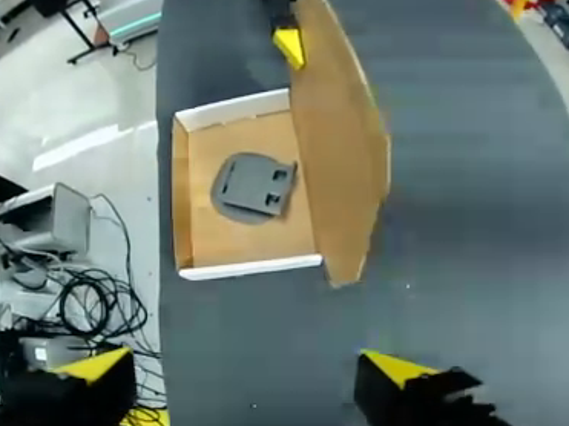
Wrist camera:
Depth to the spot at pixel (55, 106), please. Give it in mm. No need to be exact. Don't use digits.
one thousand four hundred seventy-seven millimetres
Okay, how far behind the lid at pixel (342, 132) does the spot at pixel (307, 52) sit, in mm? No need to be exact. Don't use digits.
fifty-six millimetres
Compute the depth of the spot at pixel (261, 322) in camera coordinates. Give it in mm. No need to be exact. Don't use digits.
three hundred twenty-six millimetres
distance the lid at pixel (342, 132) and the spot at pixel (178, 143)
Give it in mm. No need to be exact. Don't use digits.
two hundred forty-two millimetres
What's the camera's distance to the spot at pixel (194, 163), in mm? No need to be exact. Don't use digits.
three hundred eighty-four millimetres
